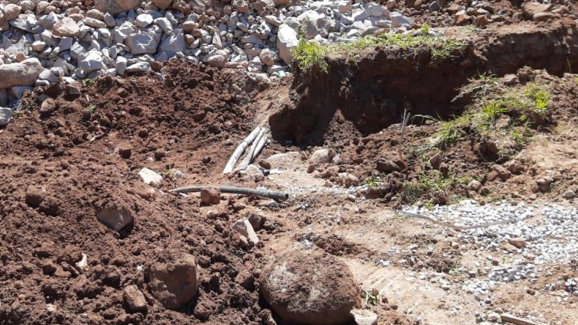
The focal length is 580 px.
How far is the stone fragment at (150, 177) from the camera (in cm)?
578.5
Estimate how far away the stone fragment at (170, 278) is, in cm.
330.3
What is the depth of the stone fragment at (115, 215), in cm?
373.2
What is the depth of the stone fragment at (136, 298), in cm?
314.6
